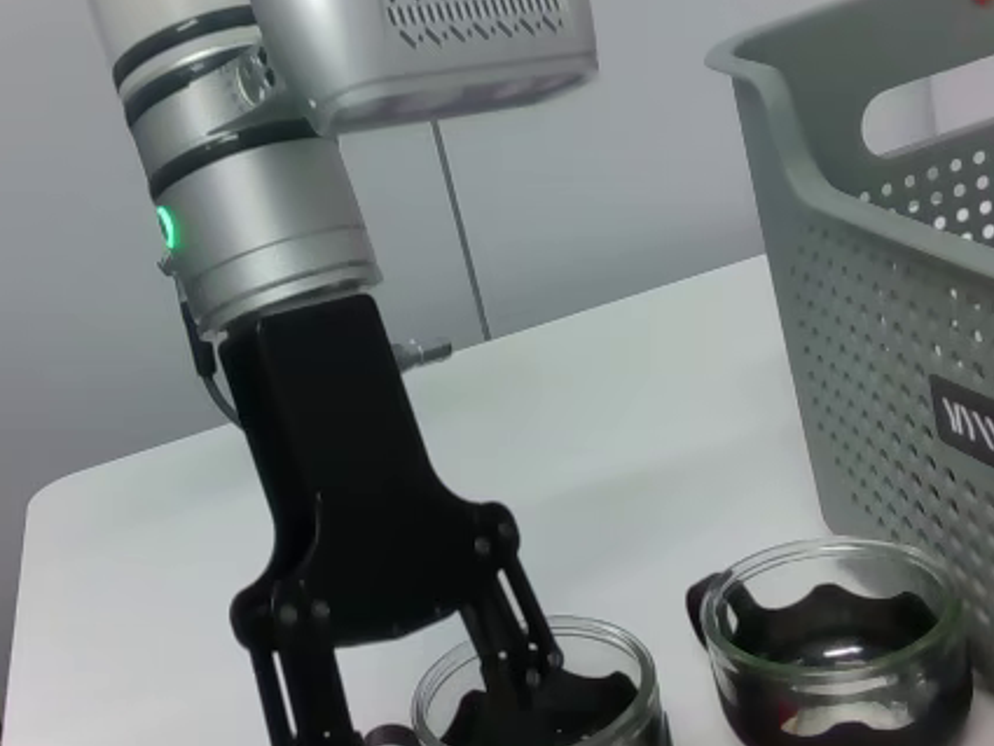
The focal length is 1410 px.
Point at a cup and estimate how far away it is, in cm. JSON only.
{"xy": [833, 639], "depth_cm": 47.4}
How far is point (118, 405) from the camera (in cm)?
91.9
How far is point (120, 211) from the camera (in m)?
0.880
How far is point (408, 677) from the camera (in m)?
0.544
